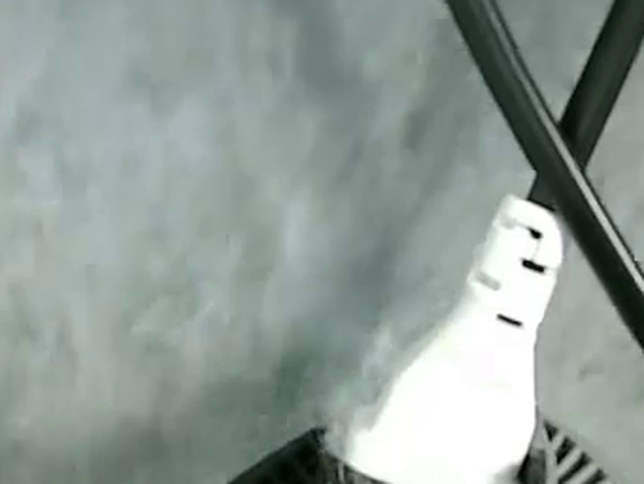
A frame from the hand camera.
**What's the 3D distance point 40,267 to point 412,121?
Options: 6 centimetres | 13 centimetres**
6 centimetres

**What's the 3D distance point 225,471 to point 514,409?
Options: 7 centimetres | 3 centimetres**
7 centimetres

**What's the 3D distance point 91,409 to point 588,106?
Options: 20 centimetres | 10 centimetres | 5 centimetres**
10 centimetres

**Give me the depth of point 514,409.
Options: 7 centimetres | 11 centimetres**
11 centimetres

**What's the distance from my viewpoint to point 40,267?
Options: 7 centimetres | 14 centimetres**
14 centimetres

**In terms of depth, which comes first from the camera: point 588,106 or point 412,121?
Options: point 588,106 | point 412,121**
point 588,106

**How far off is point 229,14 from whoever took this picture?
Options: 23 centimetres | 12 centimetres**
12 centimetres

